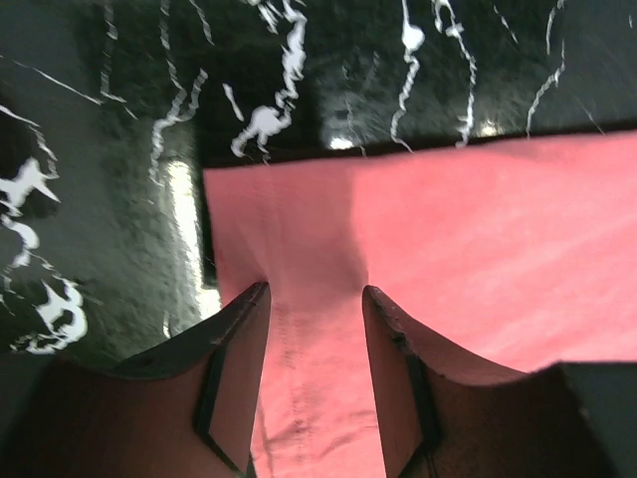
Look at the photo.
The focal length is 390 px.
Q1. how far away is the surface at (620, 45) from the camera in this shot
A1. It's about 141mm away.

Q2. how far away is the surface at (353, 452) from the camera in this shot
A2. It's about 203mm away.

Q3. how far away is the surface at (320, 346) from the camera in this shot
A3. It's about 171mm away.

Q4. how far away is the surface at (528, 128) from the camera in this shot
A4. It's about 148mm away.

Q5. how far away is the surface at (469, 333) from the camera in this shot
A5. It's about 181mm away.

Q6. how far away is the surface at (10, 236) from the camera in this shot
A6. It's about 134mm away.

